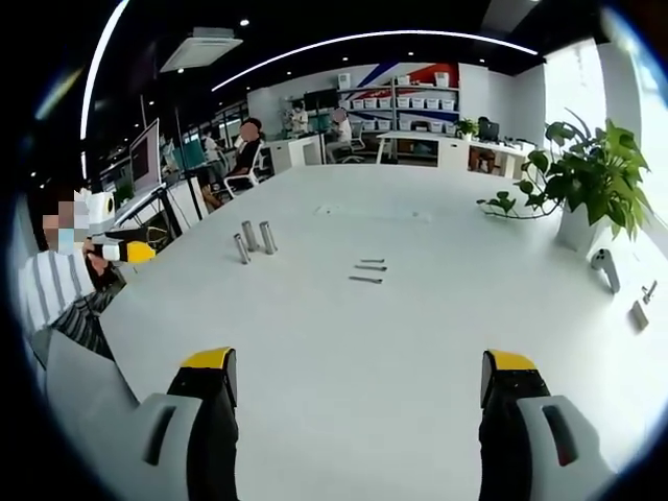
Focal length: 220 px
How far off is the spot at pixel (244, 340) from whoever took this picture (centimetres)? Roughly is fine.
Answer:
26 cm
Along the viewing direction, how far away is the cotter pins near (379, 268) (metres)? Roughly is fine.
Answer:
0.36 m
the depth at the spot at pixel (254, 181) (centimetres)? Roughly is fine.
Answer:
222 cm
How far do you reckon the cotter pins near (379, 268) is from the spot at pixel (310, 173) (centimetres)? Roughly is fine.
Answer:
76 cm
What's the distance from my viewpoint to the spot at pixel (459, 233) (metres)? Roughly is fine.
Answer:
0.43 m
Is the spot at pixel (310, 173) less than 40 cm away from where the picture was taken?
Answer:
No
